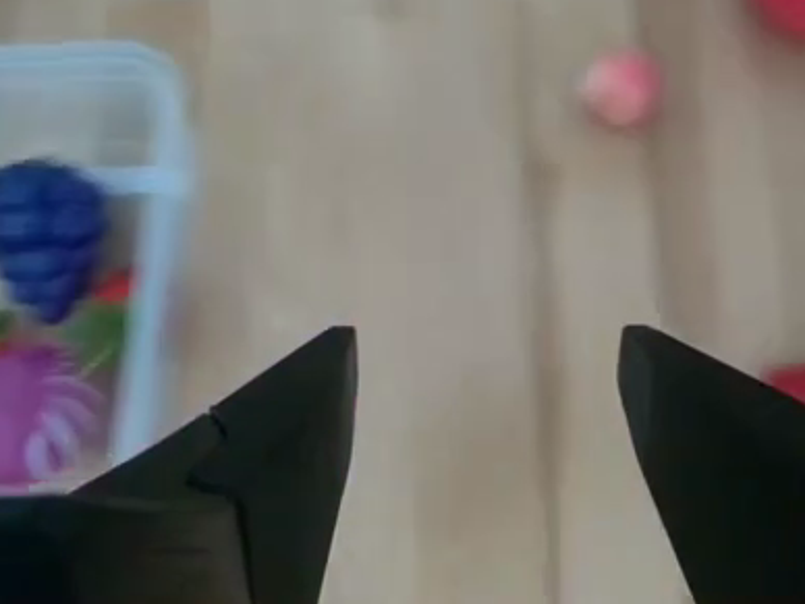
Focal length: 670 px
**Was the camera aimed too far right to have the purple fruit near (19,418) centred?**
yes

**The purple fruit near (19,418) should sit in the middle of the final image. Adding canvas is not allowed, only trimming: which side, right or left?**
right

